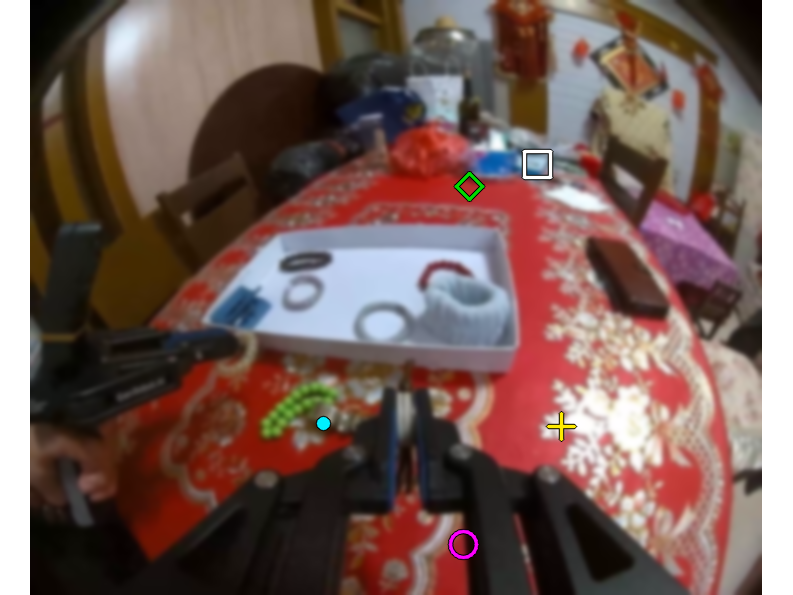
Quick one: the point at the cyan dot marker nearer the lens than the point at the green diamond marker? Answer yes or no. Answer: Yes
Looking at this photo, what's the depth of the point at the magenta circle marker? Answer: Estimated at 14 cm.
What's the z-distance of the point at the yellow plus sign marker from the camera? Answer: Close to 19 cm.
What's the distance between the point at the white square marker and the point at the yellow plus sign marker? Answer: About 75 cm apart.
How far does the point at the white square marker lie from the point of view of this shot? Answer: Somewhere near 64 cm.
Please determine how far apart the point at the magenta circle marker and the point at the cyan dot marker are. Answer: The distance is about 14 cm.
